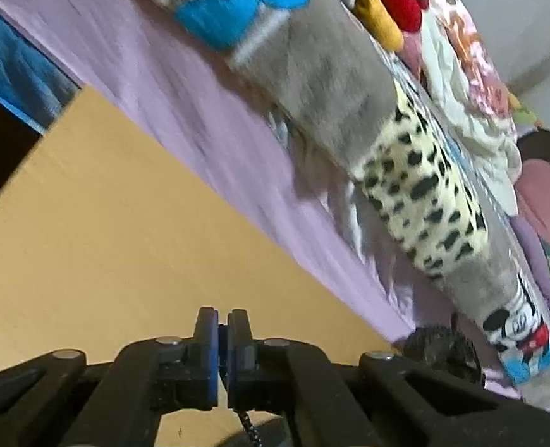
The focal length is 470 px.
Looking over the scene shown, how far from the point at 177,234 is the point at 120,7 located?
0.755 feet

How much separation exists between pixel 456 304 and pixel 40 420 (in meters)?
0.769

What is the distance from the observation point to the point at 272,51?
462 mm

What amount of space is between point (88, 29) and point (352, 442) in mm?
455

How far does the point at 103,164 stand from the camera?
36.3 cm

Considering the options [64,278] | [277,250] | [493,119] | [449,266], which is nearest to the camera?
[64,278]

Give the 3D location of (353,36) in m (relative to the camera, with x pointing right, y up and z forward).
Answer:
(0.095, 0.215, 0.514)

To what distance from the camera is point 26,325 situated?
0.239 metres

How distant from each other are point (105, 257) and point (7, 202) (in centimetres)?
8.0

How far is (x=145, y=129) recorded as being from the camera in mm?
477

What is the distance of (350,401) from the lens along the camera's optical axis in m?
0.079

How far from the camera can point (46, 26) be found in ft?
1.296

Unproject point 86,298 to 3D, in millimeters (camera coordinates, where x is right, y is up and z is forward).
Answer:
(-121, -49, 285)

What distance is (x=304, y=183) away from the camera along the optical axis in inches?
22.37

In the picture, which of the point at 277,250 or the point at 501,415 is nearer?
the point at 501,415

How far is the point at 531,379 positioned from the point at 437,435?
1106 mm

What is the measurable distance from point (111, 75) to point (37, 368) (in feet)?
1.369

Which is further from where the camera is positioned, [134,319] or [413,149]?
[413,149]

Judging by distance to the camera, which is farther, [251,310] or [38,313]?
[251,310]

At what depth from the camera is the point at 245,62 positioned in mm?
462

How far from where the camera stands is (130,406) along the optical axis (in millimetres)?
73

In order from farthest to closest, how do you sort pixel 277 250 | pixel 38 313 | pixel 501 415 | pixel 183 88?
pixel 277 250
pixel 183 88
pixel 38 313
pixel 501 415

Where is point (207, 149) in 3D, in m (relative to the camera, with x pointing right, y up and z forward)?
(-0.073, 0.080, 0.505)
